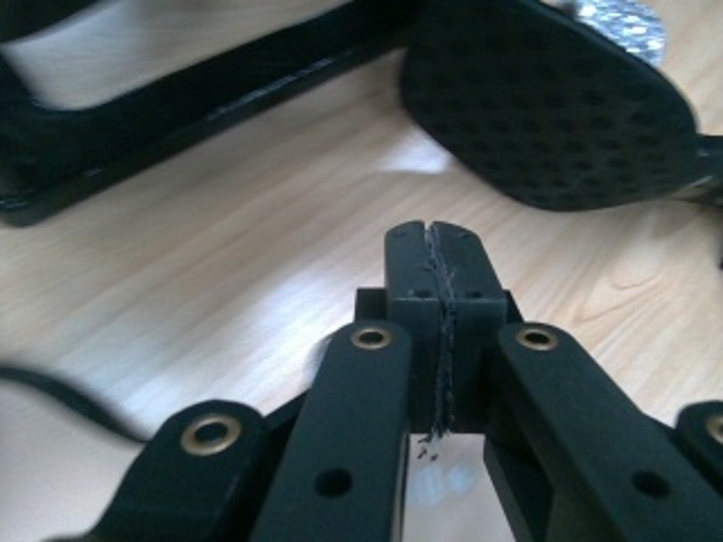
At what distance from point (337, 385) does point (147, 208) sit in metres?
0.16

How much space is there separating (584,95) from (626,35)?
0.070ft

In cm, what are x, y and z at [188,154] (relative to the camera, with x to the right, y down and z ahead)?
(-7.3, -4.9, 21.3)

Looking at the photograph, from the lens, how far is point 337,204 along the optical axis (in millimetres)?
216

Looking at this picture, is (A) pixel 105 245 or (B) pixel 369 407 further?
(A) pixel 105 245

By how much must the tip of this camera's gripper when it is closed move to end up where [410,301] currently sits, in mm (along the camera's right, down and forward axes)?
(-4, 10, -21)

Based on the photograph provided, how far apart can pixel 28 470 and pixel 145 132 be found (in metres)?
0.13

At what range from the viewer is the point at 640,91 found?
15.2 centimetres

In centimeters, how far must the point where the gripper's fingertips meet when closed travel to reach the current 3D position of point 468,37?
9.3

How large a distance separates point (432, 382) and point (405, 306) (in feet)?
0.05

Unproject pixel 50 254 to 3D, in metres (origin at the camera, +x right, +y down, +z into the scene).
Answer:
(-0.114, -0.006, 0.189)

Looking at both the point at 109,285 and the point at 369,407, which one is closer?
the point at 369,407

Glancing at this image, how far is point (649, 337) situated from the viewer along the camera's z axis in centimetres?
21.8

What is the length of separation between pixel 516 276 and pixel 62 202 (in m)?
0.19

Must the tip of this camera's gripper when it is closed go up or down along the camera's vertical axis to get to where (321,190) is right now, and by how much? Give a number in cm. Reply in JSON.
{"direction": "up", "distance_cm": 3.1}

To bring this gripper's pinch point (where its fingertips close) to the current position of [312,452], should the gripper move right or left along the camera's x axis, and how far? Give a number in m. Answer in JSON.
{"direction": "left", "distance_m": 0.018}

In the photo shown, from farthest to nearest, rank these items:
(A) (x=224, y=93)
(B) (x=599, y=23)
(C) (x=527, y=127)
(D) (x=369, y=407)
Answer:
(A) (x=224, y=93) > (C) (x=527, y=127) > (B) (x=599, y=23) > (D) (x=369, y=407)

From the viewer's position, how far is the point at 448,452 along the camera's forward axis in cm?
18.6

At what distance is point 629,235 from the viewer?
236mm

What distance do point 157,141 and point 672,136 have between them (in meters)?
0.20

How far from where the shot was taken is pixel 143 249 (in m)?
0.20

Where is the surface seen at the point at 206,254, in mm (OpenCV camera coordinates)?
(-61, -7, 198)

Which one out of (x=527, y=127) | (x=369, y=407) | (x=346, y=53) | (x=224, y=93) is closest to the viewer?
(x=369, y=407)

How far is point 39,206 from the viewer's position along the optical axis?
7.36 inches

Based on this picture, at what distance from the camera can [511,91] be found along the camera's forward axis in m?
0.17

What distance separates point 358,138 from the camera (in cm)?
23.0

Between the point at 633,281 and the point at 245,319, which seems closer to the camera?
the point at 245,319
